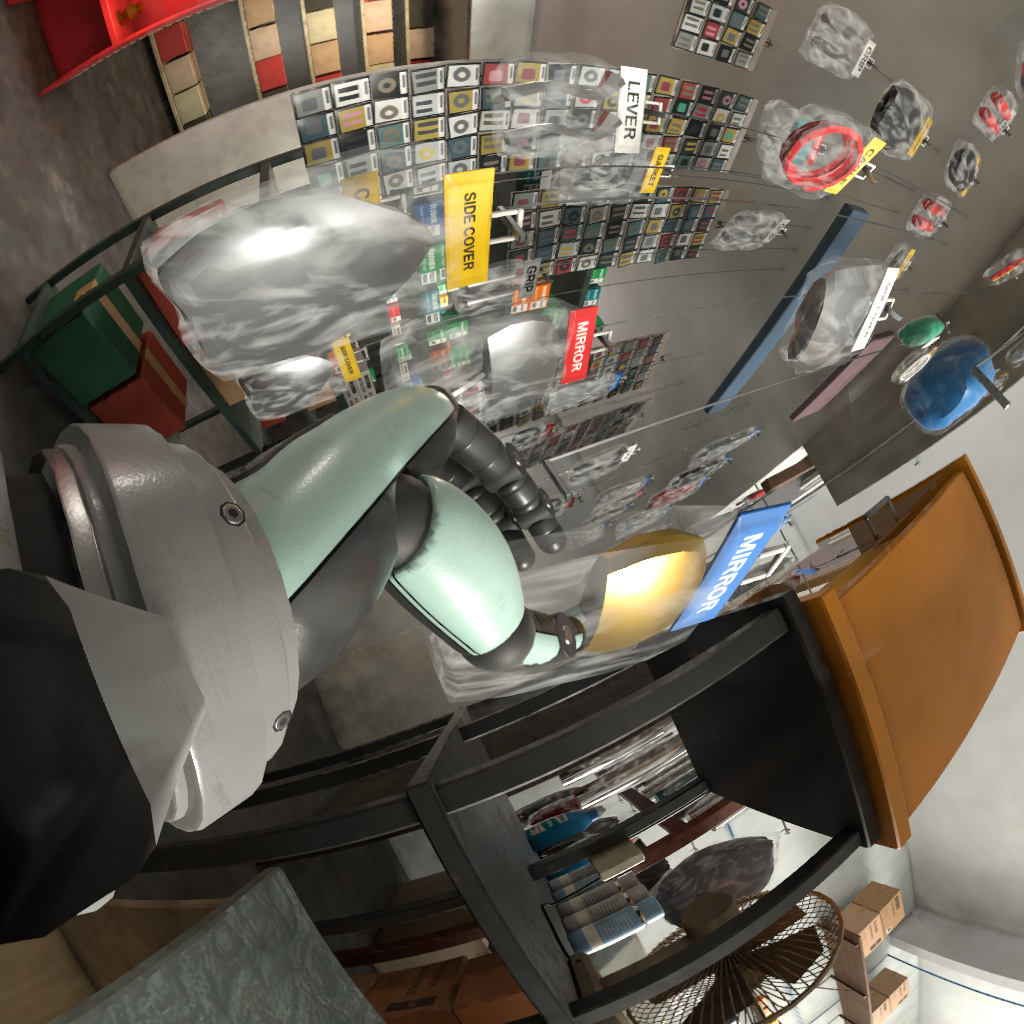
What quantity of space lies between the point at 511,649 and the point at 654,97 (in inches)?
49.48

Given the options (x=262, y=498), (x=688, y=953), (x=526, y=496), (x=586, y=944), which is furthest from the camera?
(x=586, y=944)

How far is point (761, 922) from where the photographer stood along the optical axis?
0.276 meters

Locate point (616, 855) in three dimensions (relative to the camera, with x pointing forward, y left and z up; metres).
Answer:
(0.627, -0.196, -0.643)

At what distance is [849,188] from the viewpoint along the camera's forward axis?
704 mm

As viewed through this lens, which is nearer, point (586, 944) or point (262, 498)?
point (262, 498)

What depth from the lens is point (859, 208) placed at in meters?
0.573

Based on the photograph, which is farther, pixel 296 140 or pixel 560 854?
pixel 296 140

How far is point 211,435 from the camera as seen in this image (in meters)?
2.218

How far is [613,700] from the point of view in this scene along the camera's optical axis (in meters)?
1.982

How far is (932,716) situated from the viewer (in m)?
0.343

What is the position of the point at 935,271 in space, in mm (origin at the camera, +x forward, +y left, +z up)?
(600, -1056, 600)

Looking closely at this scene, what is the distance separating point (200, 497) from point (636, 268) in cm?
216.4

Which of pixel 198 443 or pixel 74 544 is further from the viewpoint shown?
pixel 198 443

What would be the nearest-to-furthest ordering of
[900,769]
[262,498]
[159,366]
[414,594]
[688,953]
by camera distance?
1. [262,498]
2. [414,594]
3. [688,953]
4. [900,769]
5. [159,366]

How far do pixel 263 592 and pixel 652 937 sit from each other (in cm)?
389.2

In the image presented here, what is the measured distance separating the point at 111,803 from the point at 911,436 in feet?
4.701

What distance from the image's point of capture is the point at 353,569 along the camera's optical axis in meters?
0.069

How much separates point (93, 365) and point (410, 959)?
2559 mm

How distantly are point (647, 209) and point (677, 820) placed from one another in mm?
2021

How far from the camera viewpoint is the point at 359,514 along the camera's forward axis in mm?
73

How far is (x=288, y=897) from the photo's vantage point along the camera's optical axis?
24.4cm

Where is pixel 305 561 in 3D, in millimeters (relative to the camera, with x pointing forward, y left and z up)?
(61, 31, -8)
